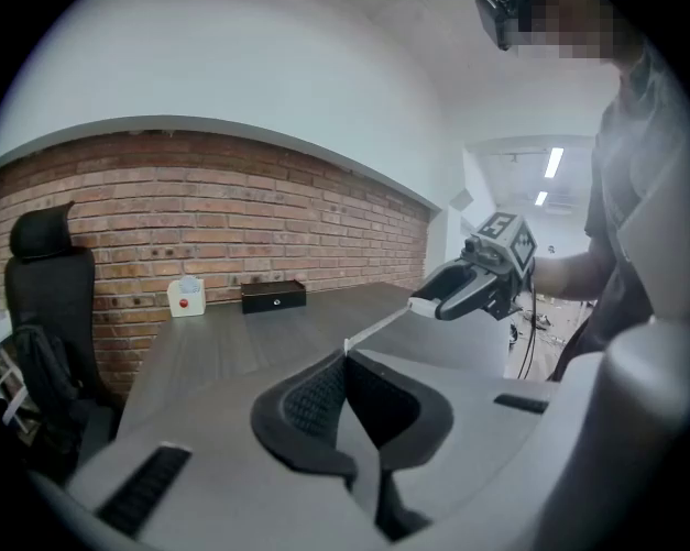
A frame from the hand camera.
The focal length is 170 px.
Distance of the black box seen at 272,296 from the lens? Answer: 0.587 m
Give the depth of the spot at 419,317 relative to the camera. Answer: 0.626 m
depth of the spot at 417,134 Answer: 0.977 m
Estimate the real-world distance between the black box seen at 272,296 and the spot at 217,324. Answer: 0.214 m
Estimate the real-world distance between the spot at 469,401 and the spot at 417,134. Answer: 1.557 m
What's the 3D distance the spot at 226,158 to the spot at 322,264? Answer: 0.667 m
